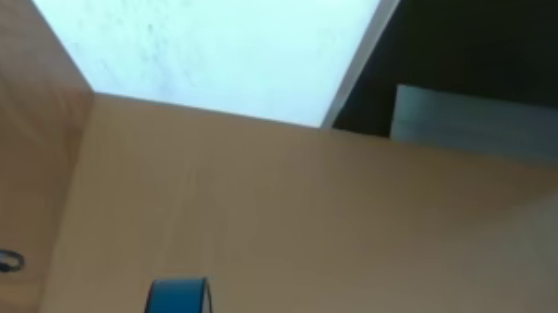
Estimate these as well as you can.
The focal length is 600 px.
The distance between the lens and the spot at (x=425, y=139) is 93.5 centimetres.
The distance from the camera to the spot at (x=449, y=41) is 85.4 centimetres.
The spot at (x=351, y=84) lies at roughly 76.5 centimetres from the camera.
